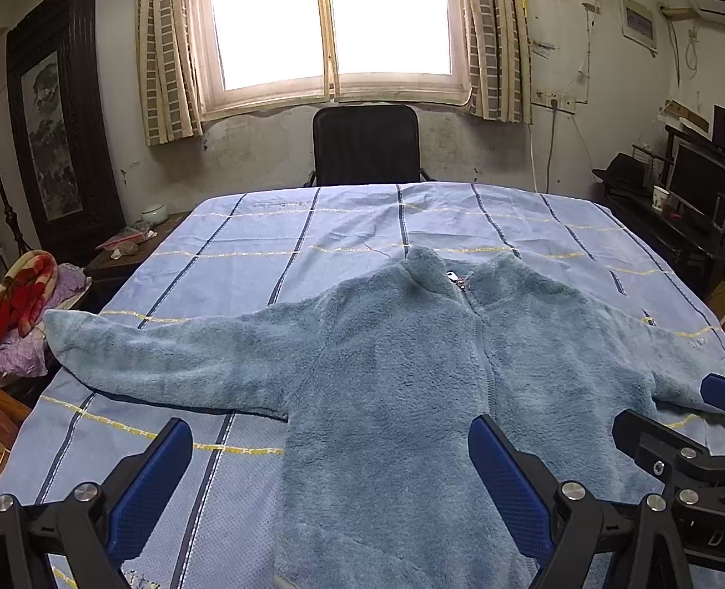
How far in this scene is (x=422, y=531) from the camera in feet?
0.55

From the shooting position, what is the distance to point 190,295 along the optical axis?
0.41 metres

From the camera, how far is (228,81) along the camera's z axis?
1.25 meters

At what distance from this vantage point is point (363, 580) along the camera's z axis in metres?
0.14

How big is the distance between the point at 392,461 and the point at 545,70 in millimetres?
1653

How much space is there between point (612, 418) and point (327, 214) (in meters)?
0.53

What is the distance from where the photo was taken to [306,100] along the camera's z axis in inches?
48.72

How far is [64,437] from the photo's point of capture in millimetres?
210

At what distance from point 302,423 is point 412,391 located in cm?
8.9

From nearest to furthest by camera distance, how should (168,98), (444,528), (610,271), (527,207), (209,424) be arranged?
1. (444,528)
2. (209,424)
3. (610,271)
4. (527,207)
5. (168,98)

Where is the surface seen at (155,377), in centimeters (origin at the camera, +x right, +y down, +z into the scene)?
(-18.9, 7.4, 26.5)

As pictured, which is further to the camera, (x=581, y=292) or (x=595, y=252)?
(x=595, y=252)

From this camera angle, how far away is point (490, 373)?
0.891 feet

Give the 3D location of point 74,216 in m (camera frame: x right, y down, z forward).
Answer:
(-1.410, -0.433, 1.213)

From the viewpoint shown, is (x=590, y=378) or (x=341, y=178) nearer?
(x=590, y=378)

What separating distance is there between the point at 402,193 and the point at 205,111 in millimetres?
1149

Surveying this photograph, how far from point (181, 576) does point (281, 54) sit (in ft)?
5.26

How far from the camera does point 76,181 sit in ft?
3.73

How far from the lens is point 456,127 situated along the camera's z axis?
1.31 meters

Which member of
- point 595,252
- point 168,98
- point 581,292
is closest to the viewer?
point 581,292

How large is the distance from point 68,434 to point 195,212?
0.53 m

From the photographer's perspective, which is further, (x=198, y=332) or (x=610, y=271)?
(x=610, y=271)

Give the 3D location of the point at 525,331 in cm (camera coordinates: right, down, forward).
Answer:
(16.7, 3.5, 31.7)
